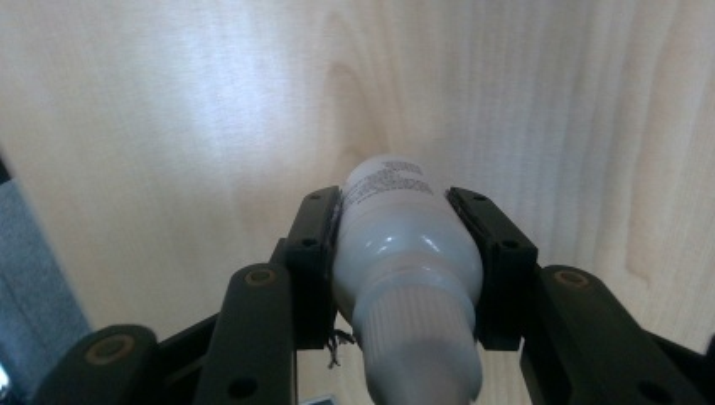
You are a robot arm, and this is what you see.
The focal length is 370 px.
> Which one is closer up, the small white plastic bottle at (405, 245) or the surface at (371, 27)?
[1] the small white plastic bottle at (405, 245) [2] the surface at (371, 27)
1
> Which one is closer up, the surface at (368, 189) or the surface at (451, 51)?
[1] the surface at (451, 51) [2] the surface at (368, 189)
2
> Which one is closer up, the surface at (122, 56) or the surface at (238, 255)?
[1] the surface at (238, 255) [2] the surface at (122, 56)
2
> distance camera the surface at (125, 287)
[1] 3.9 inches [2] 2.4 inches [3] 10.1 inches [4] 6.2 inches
4
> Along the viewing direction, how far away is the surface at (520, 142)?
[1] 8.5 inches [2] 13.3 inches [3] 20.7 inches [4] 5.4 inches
4
